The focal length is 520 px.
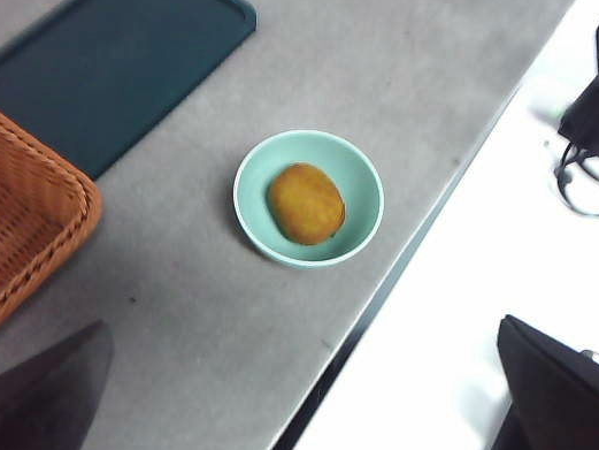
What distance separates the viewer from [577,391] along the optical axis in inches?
3.55

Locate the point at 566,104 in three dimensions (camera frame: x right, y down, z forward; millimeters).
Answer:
(275, -125, 534)

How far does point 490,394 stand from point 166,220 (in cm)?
29.7

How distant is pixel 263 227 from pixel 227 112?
0.421 feet

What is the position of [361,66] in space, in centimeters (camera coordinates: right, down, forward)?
(6.4, -16.5, 53.5)

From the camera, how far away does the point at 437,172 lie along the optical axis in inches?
19.34

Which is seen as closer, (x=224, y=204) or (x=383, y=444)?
(x=383, y=444)

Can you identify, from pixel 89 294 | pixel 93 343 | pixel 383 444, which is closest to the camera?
pixel 93 343

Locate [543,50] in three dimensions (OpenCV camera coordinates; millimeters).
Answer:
(267, -192, 564)

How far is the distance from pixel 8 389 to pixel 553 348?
0.10 metres

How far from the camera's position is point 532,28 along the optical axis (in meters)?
0.58

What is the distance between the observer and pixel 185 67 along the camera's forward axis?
50.8cm

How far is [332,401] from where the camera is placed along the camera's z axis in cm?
40.1

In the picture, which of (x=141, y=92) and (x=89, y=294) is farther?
(x=141, y=92)

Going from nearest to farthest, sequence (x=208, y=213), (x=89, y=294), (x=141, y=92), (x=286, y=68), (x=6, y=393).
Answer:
(x=6, y=393), (x=89, y=294), (x=208, y=213), (x=141, y=92), (x=286, y=68)

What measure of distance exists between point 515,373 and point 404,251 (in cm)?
35.2

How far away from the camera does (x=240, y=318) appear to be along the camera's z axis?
420 millimetres

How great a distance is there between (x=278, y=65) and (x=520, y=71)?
10.14 inches

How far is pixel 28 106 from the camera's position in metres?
0.47

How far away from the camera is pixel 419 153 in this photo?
498 mm

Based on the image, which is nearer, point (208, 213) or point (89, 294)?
point (89, 294)

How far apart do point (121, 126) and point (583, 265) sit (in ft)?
1.41

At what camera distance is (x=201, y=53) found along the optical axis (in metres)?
0.52
